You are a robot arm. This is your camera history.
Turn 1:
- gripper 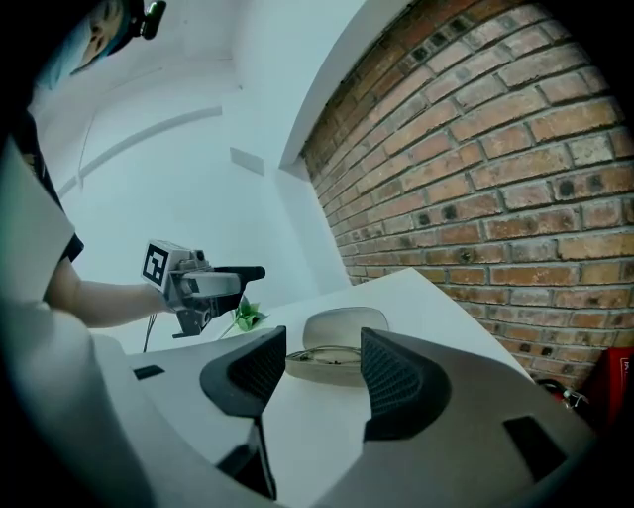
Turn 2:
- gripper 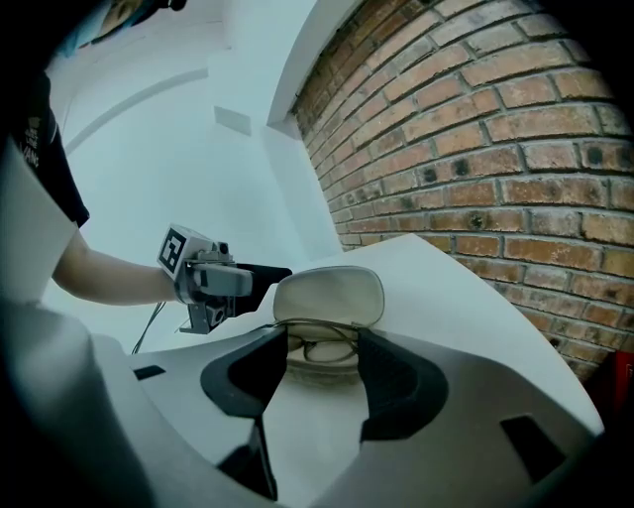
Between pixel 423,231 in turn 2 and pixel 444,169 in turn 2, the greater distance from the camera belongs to pixel 423,231 in turn 2.
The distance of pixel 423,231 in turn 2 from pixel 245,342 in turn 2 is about 0.46 meters.
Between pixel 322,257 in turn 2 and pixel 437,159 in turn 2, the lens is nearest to pixel 437,159 in turn 2.
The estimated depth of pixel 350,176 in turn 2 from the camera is 0.52 meters.
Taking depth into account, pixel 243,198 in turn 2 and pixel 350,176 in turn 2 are 0.51 meters apart.
